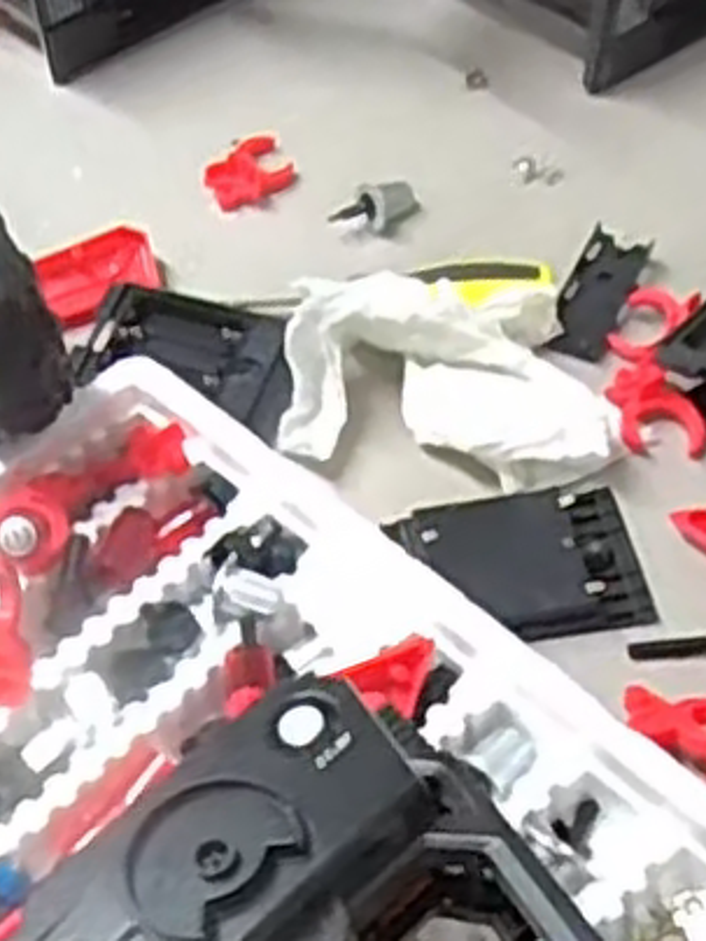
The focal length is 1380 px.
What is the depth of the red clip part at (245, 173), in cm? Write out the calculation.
Edge pixels: (220, 209), (293, 162)
Actual size ≈ 3.8 cm
Apparent size = sqrt((293 - 220)^2 + (209 - 162)^2) = 87 px
Depth = focal length * actual size / apparent size = 1380 * 3.8 / 87 = 60.3 cm
